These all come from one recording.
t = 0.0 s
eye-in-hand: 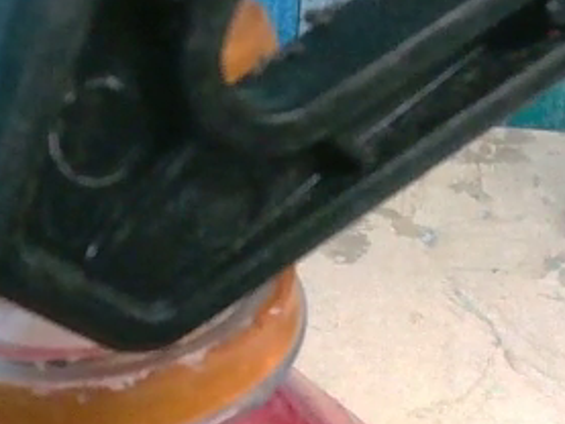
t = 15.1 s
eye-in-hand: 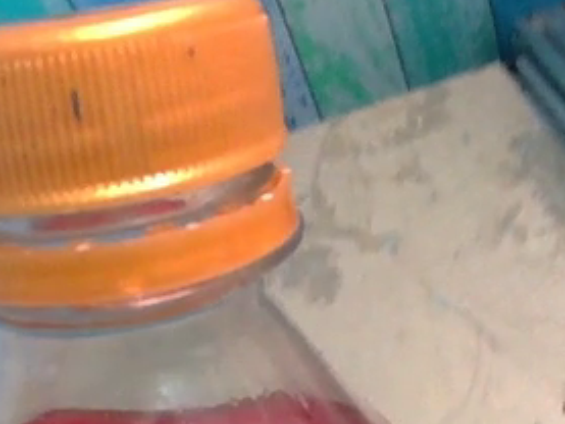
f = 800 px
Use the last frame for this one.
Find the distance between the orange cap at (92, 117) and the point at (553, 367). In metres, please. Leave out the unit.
0.389
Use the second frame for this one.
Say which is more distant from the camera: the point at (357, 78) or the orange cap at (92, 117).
point at (357, 78)
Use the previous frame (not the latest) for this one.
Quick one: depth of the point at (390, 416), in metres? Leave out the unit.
0.349
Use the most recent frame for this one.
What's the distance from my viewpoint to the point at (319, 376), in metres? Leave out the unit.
0.074
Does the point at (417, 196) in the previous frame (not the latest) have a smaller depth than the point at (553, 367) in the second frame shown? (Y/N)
N
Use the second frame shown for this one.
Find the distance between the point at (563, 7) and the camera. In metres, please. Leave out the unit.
0.701
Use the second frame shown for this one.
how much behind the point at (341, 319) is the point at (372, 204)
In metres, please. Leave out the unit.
0.083
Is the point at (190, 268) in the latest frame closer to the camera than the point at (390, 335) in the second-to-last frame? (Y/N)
Y
